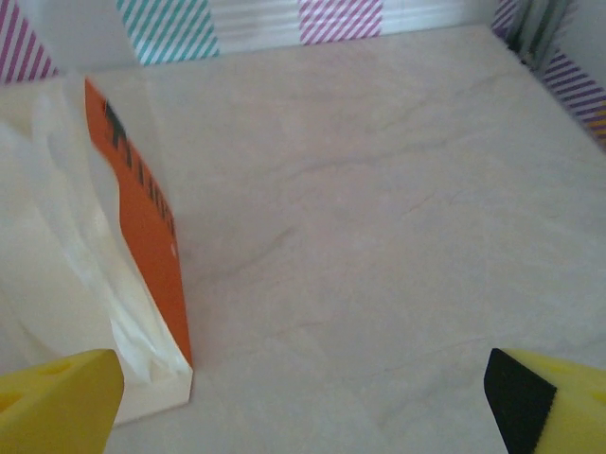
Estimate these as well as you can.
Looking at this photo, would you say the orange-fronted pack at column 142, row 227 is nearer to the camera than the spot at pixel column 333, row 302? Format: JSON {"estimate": true}
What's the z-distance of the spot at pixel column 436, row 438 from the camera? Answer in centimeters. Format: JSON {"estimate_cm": 17}
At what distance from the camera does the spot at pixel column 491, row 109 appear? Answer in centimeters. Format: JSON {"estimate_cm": 31}
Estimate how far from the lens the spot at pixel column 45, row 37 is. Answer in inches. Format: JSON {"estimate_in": 14}
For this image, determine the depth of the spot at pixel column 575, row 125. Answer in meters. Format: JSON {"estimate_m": 0.30}
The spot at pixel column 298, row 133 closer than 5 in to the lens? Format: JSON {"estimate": false}
